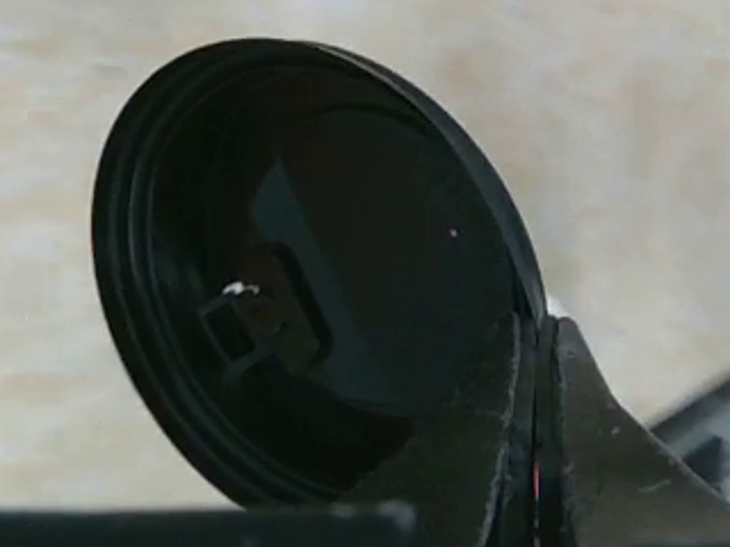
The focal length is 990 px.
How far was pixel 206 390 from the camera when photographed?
20.5 cm

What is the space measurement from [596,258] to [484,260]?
0.477m

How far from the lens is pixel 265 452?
0.201m

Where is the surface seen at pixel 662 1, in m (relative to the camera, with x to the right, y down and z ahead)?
(0.198, -0.182, 0.627)

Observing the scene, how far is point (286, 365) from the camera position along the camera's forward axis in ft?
0.669

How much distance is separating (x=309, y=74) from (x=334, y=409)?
0.214ft

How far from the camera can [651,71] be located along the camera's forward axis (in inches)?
24.94

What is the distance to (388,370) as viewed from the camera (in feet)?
0.628

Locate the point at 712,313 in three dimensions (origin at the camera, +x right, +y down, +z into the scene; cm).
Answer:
(27.3, 3.2, 74.5)

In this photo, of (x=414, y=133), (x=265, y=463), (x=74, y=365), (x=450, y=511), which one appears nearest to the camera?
(x=450, y=511)

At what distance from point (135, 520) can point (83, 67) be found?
0.381 m

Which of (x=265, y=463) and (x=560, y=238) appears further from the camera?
(x=560, y=238)

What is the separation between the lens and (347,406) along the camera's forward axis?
0.198 metres

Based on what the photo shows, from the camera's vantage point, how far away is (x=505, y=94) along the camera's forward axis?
0.546 metres

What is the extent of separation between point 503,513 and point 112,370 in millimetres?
370

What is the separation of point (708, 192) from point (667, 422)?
0.177m

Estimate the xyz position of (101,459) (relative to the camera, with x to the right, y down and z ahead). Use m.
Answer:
(-0.105, 0.075, 0.432)

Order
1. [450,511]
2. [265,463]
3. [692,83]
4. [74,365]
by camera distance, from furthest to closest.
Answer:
[692,83] → [74,365] → [265,463] → [450,511]

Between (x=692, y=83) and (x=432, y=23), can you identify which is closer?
(x=432, y=23)

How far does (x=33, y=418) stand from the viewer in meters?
0.411

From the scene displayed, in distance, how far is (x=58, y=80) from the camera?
1.274 ft

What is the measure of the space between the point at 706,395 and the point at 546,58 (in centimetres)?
33.9

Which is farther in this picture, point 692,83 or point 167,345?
point 692,83
